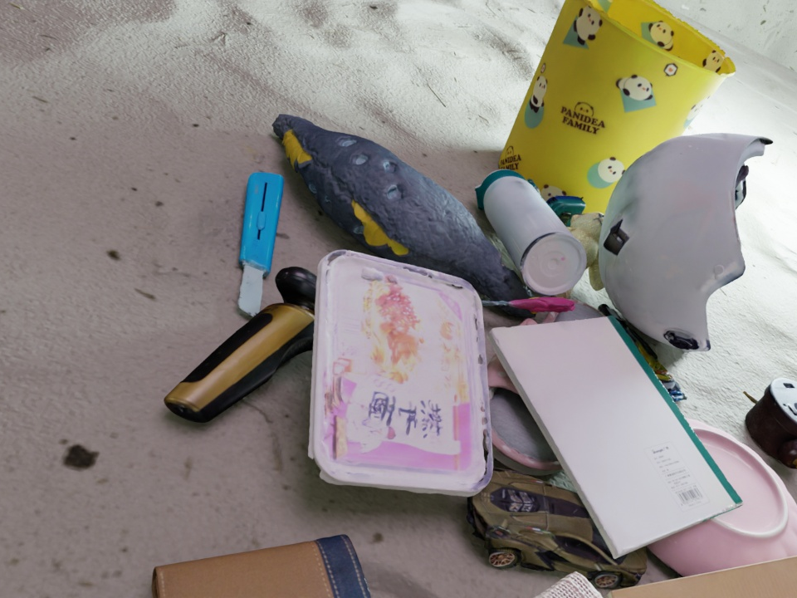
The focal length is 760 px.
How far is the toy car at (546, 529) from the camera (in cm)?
57.3
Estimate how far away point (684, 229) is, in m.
0.755
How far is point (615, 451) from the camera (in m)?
0.631
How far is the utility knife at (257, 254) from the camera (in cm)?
68.1
